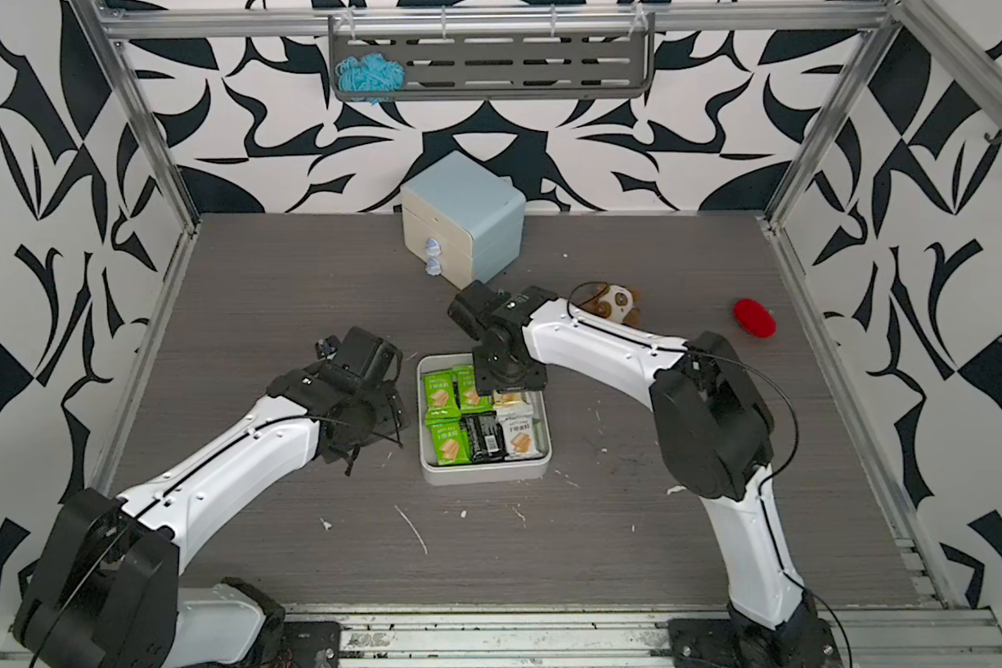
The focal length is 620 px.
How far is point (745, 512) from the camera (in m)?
0.58
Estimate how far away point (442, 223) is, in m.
1.02
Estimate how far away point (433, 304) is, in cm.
110.6
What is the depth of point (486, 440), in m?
0.90
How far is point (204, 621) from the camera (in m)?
0.54
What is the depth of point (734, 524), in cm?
58.4
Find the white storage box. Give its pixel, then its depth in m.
(433, 472), 0.857 m
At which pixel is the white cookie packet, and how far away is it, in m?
(515, 423), 0.915 m
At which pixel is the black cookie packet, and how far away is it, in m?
(483, 433), 0.904 m
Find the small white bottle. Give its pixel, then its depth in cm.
(434, 247), 106.2 cm
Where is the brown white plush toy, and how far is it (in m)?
(617, 303), 1.050 m
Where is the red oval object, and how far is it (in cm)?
(757, 318), 107.2 cm
